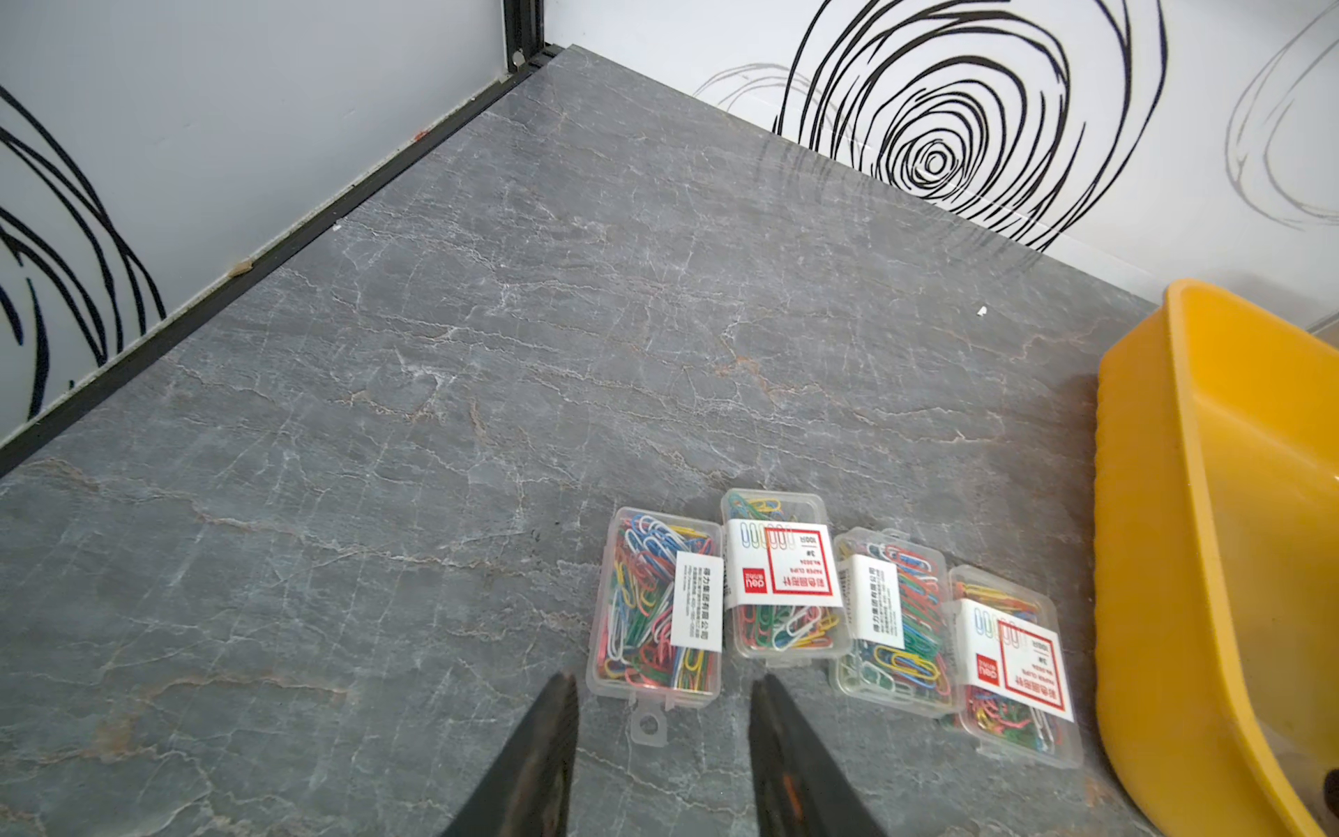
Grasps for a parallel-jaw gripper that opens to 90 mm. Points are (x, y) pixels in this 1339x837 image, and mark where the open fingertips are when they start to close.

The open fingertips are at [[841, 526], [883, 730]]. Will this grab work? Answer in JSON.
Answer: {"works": true}

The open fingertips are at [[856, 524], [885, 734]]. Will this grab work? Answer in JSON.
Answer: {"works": true}

